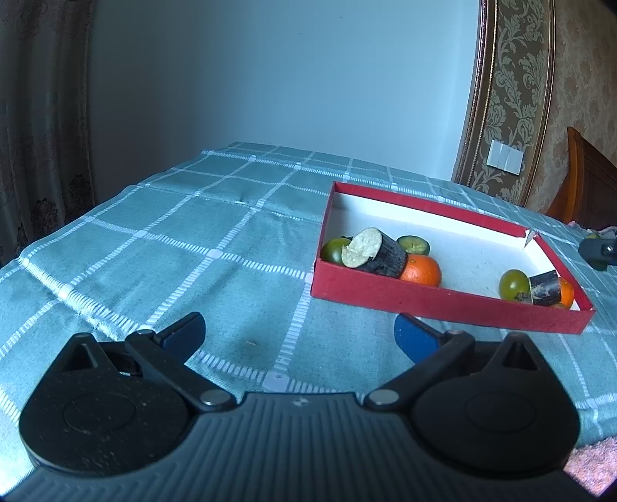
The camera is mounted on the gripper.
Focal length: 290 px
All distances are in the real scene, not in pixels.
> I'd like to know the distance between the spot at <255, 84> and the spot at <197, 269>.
0.698 meters
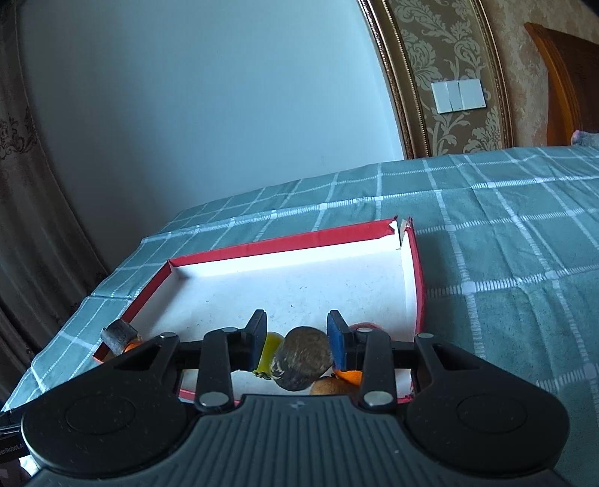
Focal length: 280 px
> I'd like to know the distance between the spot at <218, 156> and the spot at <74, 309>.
0.833 meters
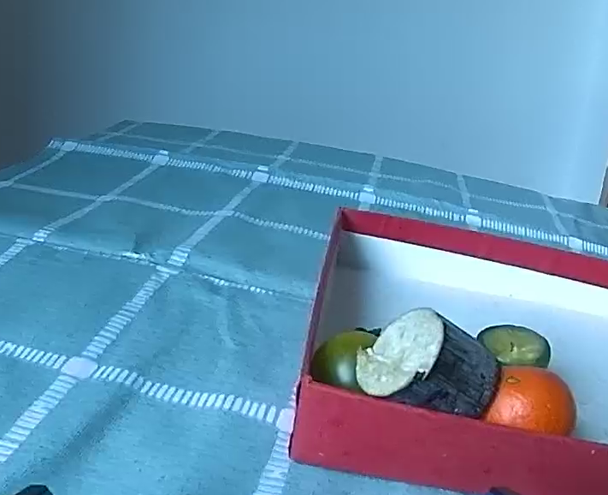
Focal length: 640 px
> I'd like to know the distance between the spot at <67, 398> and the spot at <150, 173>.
0.312 meters
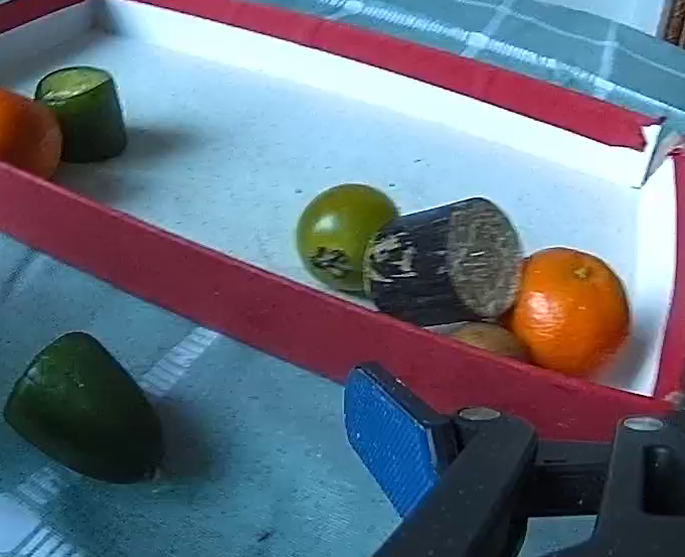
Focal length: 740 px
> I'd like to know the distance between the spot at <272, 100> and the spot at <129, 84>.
0.069 meters
